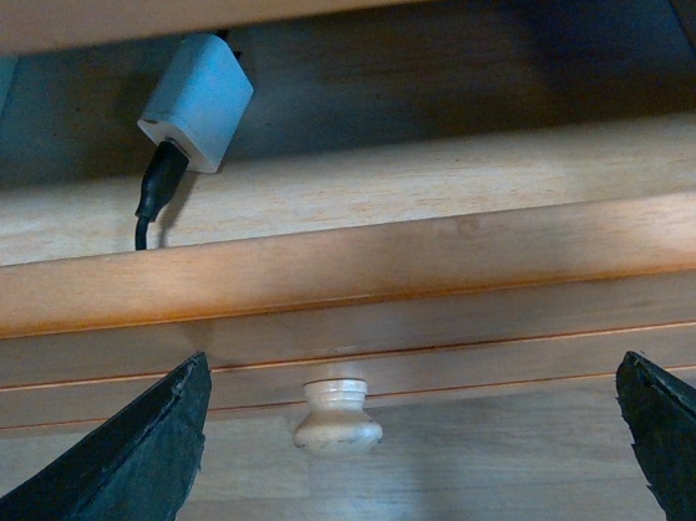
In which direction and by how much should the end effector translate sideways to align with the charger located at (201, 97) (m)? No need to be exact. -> Left 0.07 m
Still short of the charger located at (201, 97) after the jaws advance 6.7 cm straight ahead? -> Yes
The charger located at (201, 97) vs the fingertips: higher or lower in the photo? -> Higher
